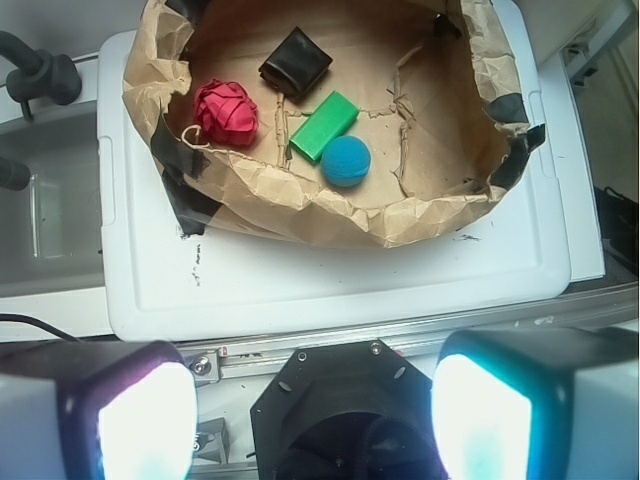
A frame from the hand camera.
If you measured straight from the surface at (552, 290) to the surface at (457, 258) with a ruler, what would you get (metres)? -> It's about 0.093 m.
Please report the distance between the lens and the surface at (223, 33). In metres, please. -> Maybe 0.301 m.
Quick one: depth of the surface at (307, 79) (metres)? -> Maybe 0.279 m.
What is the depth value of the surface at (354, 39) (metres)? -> Looks like 0.302 m.
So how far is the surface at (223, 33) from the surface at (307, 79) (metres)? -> 0.100 m
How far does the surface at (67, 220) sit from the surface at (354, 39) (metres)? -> 0.325 m or so.
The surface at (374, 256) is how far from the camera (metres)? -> 0.288 m.
